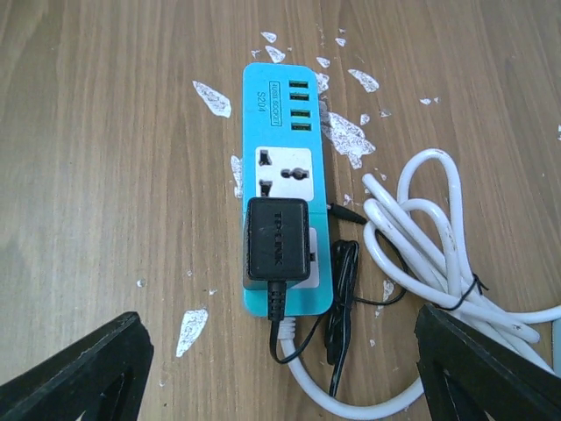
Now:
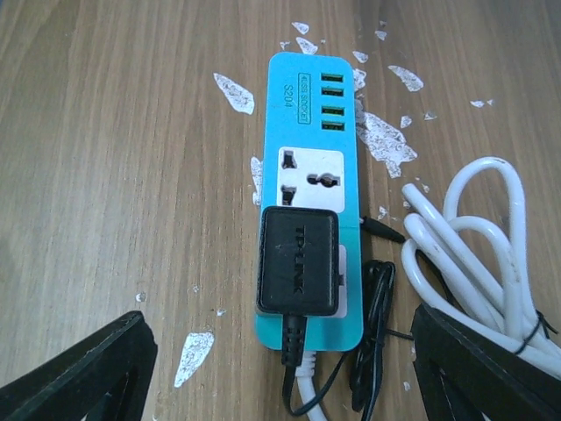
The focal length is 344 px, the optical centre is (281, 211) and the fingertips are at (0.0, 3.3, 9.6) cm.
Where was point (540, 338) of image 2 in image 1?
[475, 294]
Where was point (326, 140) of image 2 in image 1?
[296, 139]
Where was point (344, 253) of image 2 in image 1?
[314, 234]
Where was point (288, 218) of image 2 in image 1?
[268, 206]
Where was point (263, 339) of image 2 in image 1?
[251, 310]
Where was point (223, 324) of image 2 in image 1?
[215, 302]
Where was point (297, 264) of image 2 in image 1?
[277, 242]
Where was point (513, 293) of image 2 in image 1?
[452, 259]
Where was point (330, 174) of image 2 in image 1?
[301, 168]
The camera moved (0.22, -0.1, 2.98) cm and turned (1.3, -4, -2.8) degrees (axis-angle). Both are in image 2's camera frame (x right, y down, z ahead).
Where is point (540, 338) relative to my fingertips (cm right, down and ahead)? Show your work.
Match in image 1: (475, 294)
Lens distortion: small
Corrected for the turn = (475, 294) rotated by (-1.3, 4, 2.8) degrees = (505, 317)
Parallax in x = 505 − 540 = -35 px
Pixels from centre = 505 − 281 = 224 px
Depth = (focal length × move right − pixels from centre × move ahead) ÷ parallax = (344 × 0.22 − 224 × 2.98) ÷ (-35) = (75.68 − 667.52) ÷ (-35) = -591.84 ÷ (-35) = 16.9 cm
Right of the camera ≈ 12.9 cm
Down from the camera ≈ 6.3 cm
Offset = (right, down, depth) − fingertips = (12.9, 6.3, 16.9) − (0.0, 3.3, 9.6) = (12.9, 3.0, 7.3) cm
Is that point where the fingertips would close? no
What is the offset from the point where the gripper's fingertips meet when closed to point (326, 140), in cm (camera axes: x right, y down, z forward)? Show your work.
Match in image 1: (296, 139)
Lens distortion: small
Corrected for the turn = (296, 139) rotated by (-1.3, 4, 2.8) degrees = (323, 148)
Parallax in y = 148 − 140 = 8 px, too small to triangulate
Depth by eye ≈ 18.0 cm
Right of the camera = (x − centre x) × depth ÷ focal length = (326 − 281) × 18.0 ÷ 344 = 2.4 cm
Down from the camera = (y − centre y) × depth ÷ focal length = (140 − 211) × 18.0 ÷ 344 = -3.7 cm
Offset = (right, down, depth) − fingertips = (2.4, -3.7, 18.0) − (0.0, 3.3, 9.6) = (2.4, -7.0, 8.4) cm
Is that point where the fingertips would close? no
